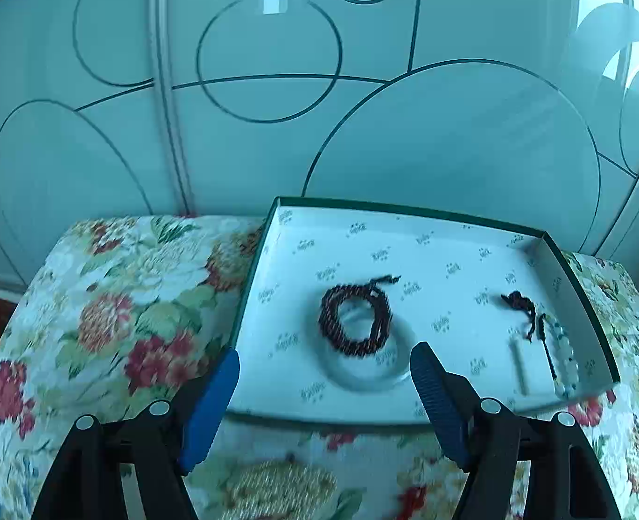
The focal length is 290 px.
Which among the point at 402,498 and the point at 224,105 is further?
the point at 224,105

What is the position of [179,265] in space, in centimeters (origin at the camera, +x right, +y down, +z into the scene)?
(-13.9, 0.4, 26.1)

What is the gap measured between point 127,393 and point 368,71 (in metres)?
0.355

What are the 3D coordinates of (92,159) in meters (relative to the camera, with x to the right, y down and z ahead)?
(-0.328, -0.151, 0.299)

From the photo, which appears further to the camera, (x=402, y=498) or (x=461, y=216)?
(x=461, y=216)

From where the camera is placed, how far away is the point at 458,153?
0.291 meters

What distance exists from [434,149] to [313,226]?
0.165 metres

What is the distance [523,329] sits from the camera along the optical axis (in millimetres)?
215

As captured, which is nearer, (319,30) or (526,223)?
(319,30)

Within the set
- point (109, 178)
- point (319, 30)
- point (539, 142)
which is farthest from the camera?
point (109, 178)

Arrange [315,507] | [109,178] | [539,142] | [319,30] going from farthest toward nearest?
[109,178]
[539,142]
[319,30]
[315,507]

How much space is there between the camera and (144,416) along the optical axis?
0.064 meters

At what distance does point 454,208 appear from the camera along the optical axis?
13.46 inches

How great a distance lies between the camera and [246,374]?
0.602ft

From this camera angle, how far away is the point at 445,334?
21.4cm

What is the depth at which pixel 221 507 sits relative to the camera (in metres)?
0.115

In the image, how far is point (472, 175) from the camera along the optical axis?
1.009 feet

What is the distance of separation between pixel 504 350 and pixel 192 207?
0.397m

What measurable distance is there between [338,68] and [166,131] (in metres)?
0.209

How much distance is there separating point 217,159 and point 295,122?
0.343 feet

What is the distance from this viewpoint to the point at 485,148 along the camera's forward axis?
28.1 centimetres

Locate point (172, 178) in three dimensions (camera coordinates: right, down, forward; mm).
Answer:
(-192, -109, 331)

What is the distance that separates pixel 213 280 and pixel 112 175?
25.8 centimetres
